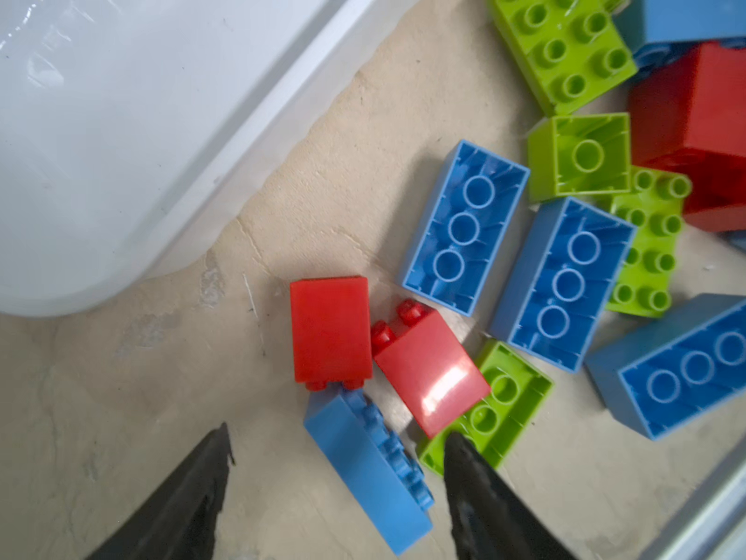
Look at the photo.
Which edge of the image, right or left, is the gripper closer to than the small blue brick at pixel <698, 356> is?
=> Left
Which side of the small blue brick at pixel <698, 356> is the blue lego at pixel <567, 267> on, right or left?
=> Left
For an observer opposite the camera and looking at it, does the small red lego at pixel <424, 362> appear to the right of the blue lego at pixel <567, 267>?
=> Yes
